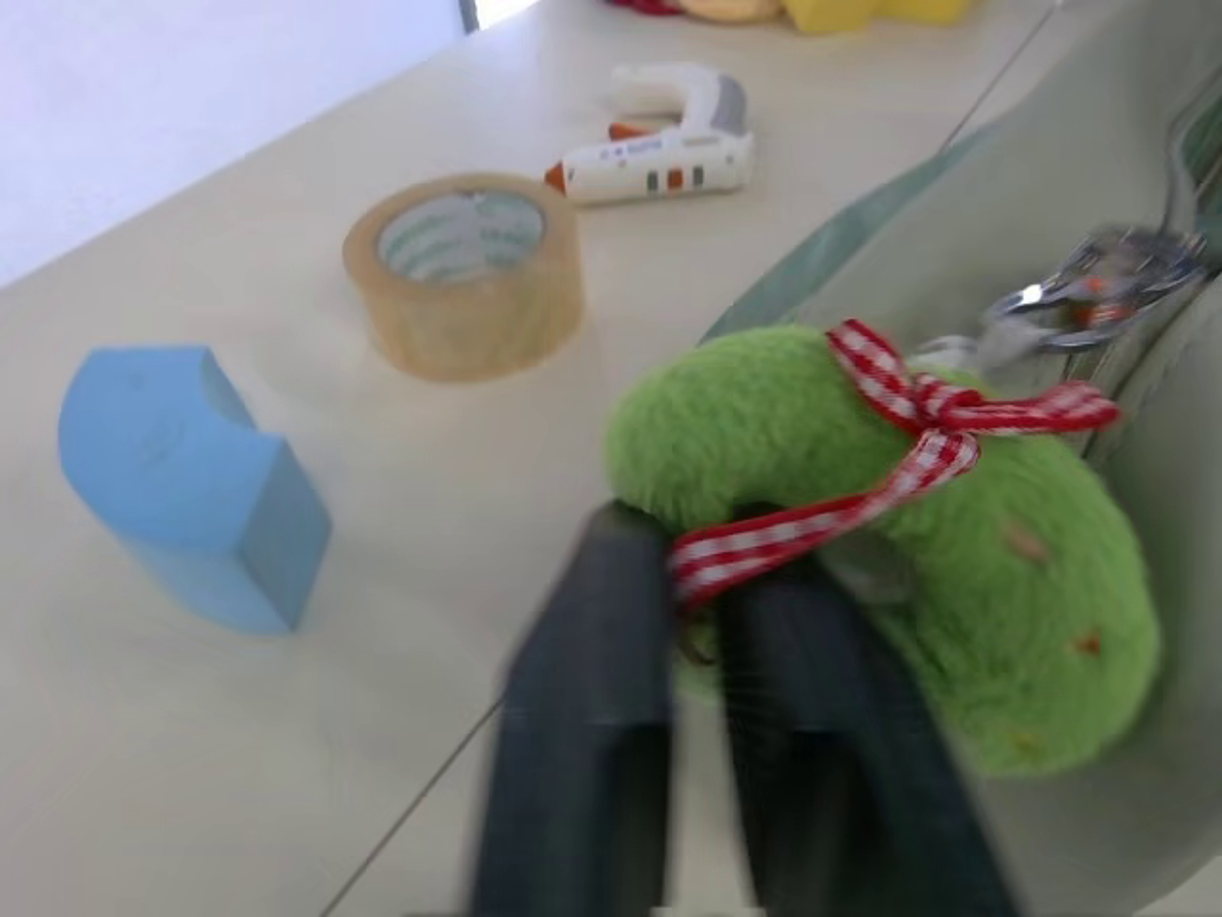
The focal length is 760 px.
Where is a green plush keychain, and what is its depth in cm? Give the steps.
Position in the image: (1024, 631)
Opposite edges: (675, 365), (1157, 652)
Size in the image = √((1157 - 675)² + (652 - 365)²) = 561 px
Physical size ≈ 6.0 cm
Depth = focal length · physical size / size in the image = 760 · 6.0 / 561 = 8.1 cm
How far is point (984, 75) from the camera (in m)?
0.494
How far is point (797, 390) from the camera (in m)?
0.084
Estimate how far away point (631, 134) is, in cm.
42.4
